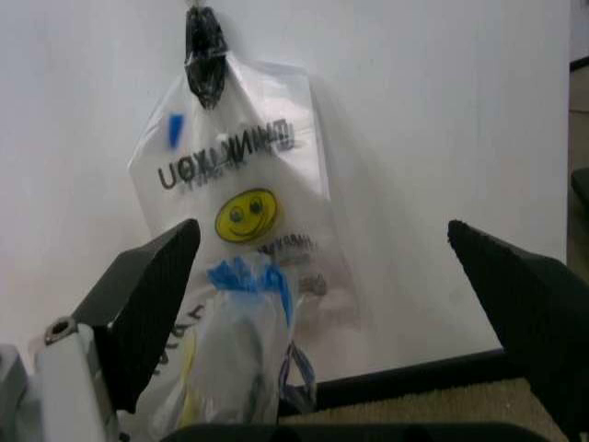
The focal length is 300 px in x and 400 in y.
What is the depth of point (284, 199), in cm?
48.5
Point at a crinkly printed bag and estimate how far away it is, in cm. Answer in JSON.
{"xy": [227, 157], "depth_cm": 48.0}
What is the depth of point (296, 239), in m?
0.502
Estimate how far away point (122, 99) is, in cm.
51.9
